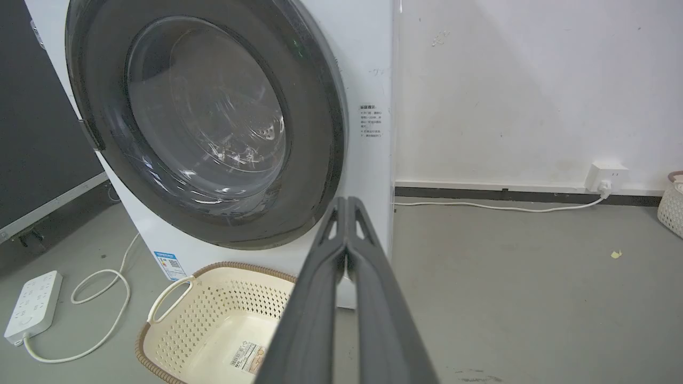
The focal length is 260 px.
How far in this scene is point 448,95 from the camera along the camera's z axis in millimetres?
814

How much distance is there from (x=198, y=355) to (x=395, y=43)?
0.704 metres

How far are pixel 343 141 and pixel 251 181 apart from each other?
0.248 meters

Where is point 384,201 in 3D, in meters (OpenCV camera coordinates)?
(0.072, 0.018, 0.430)

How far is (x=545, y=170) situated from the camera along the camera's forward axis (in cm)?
85.7

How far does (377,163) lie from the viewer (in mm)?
398

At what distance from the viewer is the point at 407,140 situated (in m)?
0.915

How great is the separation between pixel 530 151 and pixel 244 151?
0.876 meters

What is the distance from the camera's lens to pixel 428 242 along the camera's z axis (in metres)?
0.810

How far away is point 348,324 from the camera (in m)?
0.597

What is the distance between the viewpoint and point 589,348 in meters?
0.504

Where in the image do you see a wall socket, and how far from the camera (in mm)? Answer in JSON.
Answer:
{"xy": [605, 178], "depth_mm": 800}

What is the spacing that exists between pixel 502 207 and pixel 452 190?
0.175m

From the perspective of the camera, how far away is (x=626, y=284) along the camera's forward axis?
0.611 m

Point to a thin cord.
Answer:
[506,206]

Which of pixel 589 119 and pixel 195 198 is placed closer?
pixel 195 198

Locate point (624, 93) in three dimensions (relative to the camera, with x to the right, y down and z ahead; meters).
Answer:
(0.818, -0.284, 0.703)

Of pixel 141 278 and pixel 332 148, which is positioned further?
pixel 141 278

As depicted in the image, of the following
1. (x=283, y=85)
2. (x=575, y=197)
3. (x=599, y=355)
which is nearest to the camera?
(x=283, y=85)
